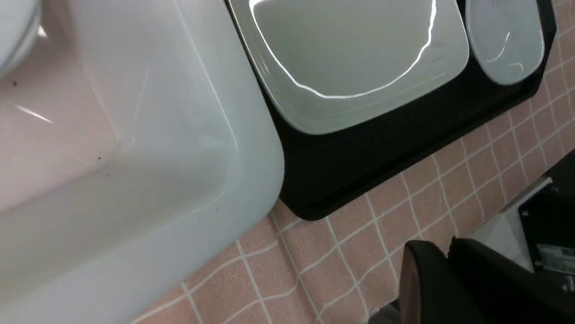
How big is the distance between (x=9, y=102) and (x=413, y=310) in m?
0.242

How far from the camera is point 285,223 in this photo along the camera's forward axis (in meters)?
0.323

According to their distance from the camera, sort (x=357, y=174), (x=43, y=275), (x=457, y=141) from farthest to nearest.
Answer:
(x=457, y=141) → (x=357, y=174) → (x=43, y=275)

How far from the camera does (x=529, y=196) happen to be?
49.9 cm

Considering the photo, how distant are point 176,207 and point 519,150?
471 millimetres

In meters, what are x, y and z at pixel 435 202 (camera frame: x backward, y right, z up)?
(-0.419, 0.150, -0.037)

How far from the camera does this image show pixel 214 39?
0.502 ft

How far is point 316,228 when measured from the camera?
34.0 centimetres

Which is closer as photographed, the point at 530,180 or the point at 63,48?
the point at 63,48

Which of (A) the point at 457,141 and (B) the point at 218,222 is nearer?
(B) the point at 218,222

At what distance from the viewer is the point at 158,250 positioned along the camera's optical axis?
139mm

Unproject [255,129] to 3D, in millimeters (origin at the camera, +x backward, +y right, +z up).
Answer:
(-159, -13, 15)

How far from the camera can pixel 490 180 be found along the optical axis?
0.465m

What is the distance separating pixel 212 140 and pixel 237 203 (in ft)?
0.097

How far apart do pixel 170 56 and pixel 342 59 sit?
214mm

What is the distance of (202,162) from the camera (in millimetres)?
173

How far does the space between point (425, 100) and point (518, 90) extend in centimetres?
16.0

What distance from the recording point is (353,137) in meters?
0.361

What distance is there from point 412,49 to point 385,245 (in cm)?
19.0

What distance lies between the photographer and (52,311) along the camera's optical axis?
12.4 cm

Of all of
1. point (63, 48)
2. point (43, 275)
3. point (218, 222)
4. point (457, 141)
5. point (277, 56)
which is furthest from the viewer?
point (457, 141)

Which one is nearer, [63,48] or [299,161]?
[63,48]

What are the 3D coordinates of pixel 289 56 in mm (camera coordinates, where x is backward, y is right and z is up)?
(-320, 0, 87)
